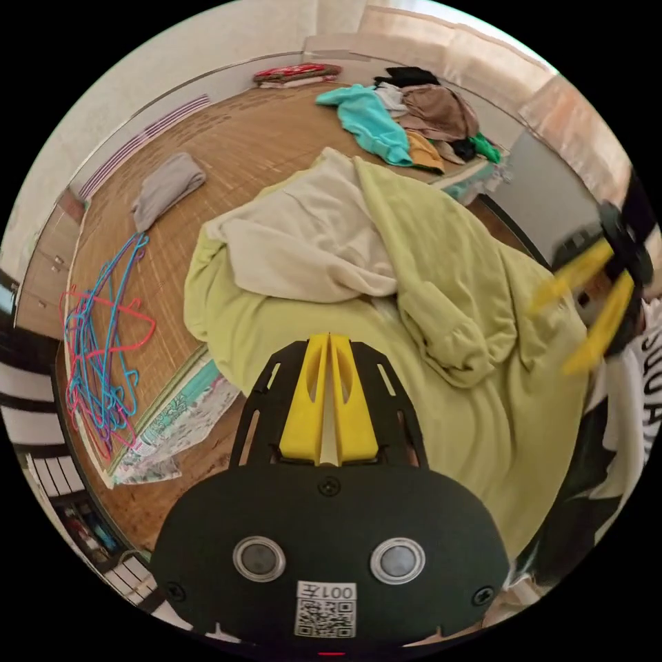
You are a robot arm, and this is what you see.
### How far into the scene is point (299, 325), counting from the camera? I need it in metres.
0.234 metres

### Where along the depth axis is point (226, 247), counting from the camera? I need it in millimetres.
260 millimetres

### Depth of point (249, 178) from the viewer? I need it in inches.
13.4 inches

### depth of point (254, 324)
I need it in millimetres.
240 millimetres

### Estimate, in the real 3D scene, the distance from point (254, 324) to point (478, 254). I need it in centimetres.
33.4 centimetres

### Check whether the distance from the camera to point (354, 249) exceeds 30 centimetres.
no

